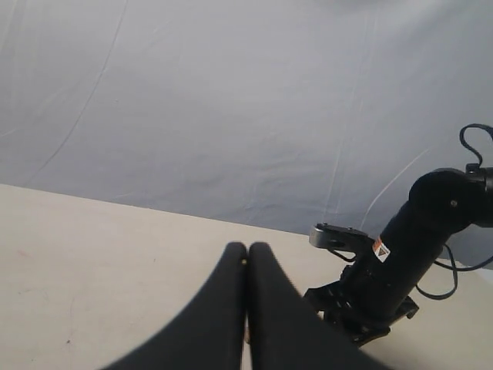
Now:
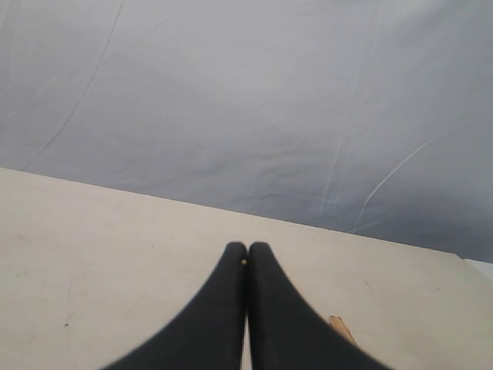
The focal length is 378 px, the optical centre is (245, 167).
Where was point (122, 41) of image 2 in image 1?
[121, 57]
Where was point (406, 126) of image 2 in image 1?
[404, 134]
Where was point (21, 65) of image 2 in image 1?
[22, 83]
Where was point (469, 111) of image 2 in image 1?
[467, 118]
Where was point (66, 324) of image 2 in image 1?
[68, 341]
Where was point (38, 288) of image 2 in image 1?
[40, 305]
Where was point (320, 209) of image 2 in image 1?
[322, 218]
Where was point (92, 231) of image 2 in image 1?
[93, 246]
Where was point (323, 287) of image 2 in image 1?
hidden
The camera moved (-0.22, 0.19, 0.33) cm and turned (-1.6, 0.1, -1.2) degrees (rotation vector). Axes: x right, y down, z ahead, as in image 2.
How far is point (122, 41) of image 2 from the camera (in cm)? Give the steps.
Same point in image 1: (121, 57)
Lens distortion: small
Without the rotation = (121, 57) rotated by (1.6, -0.1, 1.2) degrees = (122, 43)
Shift in y = 43 − 41 = 2 px, too small to triangulate
Estimated depth ≈ 75.5 cm
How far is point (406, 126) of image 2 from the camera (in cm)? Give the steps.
Same point in image 1: (404, 134)
Lens distortion: small
Without the rotation = (404, 134) rotated by (1.6, -0.1, 1.2) degrees = (404, 127)
Shift in x = 404 − 406 = -2 px, too small to triangulate
Estimated depth ≈ 100.7 cm
